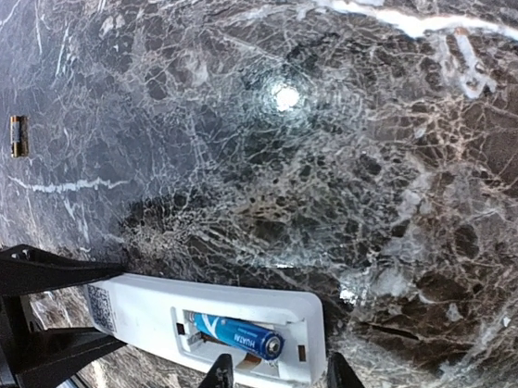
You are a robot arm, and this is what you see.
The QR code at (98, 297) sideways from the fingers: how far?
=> left 10.3 cm
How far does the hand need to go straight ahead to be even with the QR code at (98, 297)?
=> 5.5 cm
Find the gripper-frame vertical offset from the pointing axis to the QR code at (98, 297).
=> down 2.7 cm
